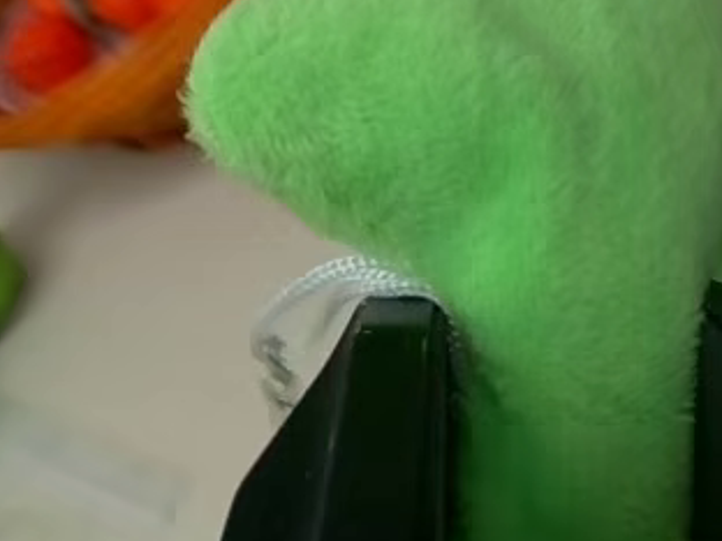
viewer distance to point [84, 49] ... 461 millimeters
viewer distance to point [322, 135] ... 83 millimeters
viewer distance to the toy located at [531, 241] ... 82 millimeters
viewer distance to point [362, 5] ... 85 millimeters
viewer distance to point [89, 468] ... 382 millimeters
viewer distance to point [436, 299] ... 88 millimeters
